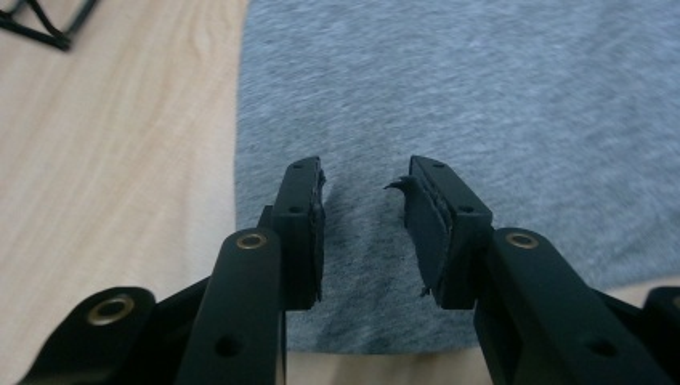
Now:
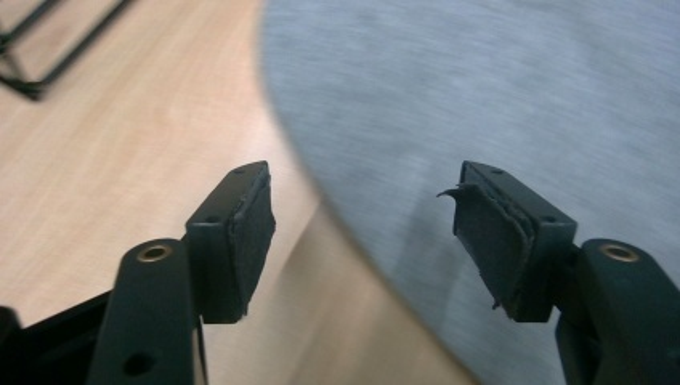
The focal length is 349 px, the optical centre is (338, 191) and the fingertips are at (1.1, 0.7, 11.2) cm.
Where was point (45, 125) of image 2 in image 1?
[82, 72]
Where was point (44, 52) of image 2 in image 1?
[65, 0]
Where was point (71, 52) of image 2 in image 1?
out of view
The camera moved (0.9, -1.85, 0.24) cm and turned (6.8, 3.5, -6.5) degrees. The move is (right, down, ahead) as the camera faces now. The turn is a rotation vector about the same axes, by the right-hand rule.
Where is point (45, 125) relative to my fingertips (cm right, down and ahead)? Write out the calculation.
In image 1: (82, 72)
Lens distortion: small
With the camera's turn undone = (82, 72) rotated by (-6.8, -3.5, 6.5) degrees = (72, 83)
Disparity in y = 83 − 125 = -42 px
Pixels from centre = 83 − 191 = -108 px
Depth = (focal length × move down − pixels from centre × move ahead) ÷ disparity = (349 × (-1.85) − (-108) × 0.24) ÷ (-42) = (-645.65 − (-25.92)) ÷ (-42) = -619.73 ÷ (-42) = 14.8 cm
Right of the camera ≈ -12.6 cm
Down from the camera ≈ -2.8 cm
Offset = (right, down, depth) − fingertips = (-12.6, -2.8, 14.8) − (1.1, 0.7, 11.2) = (-13.7, -3.5, 3.6) cm
Would the fingertips close on that exact spot? no
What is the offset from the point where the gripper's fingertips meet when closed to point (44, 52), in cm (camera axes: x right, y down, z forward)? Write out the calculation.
In image 1: (65, 0)
Lens distortion: small
With the camera's turn undone = (65, 0) rotated by (-6.8, -3.5, 6.5) degrees = (69, 13)
Disparity in y = 13 − 52 = -39 px
Pixels from centre = 13 − 191 = -178 px
Depth = (focal length × move down − pixels from centre × move ahead) ÷ disparity = (349 × (-1.85) − (-178) × 0.24) ÷ (-39) = (-645.65 − (-42.72)) ÷ (-39) = -602.93 ÷ (-39) = 15.5 cm
Right of the camera ≈ -13.2 cm
Down from the camera ≈ -6.3 cm
Offset = (right, down, depth) − fingertips = (-13.2, -6.3, 15.5) − (1.1, 0.7, 11.2) = (-14.3, -7.0, 4.3) cm
Would the fingertips close on that exact spot? no
